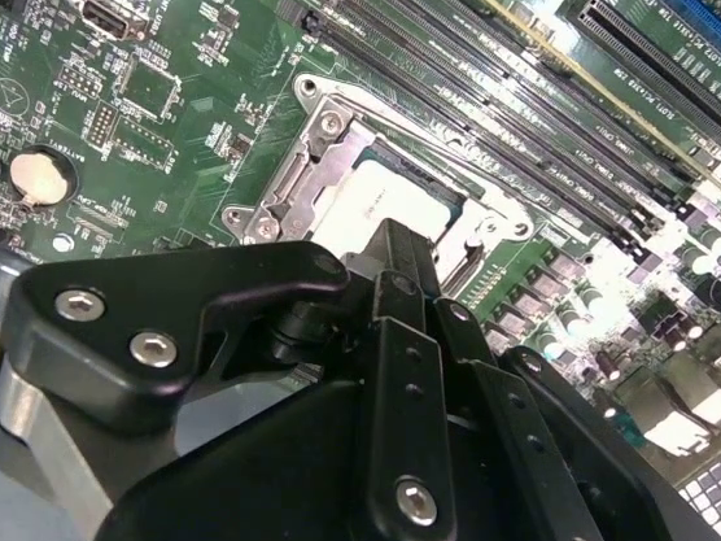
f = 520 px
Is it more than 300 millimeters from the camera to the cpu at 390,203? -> no
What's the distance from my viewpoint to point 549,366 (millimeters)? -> 125
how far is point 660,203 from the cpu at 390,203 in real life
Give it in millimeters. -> 97
